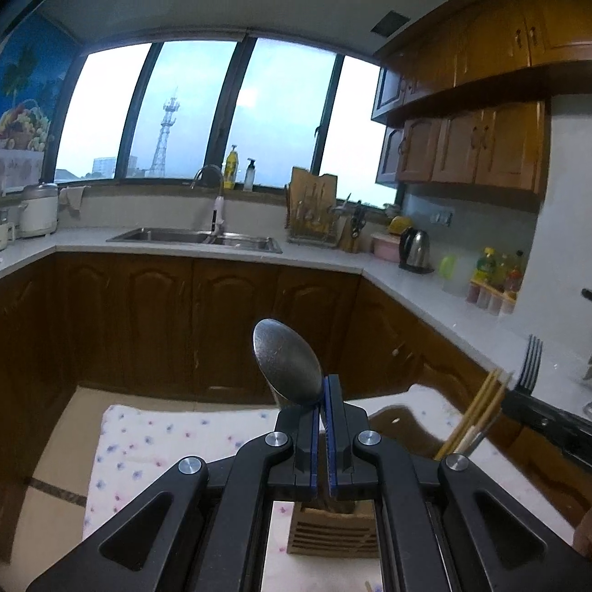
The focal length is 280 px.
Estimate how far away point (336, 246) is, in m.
1.586
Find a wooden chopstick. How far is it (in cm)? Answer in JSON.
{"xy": [490, 381], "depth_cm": 22.5}
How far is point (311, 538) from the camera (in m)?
0.195
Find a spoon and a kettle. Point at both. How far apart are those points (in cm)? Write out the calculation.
Spoon: at (288, 362), depth ≈ 10.0 cm
Kettle: at (414, 241), depth ≈ 135.2 cm
Offset across the image ≈ 61.9 cm
Depth offset = 135.2 - 10.0 = 125.2 cm
Distance = √(offset across the image² + depth offset²) = √(61.9² + 125.2²) = 139.7 cm
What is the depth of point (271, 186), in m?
1.625
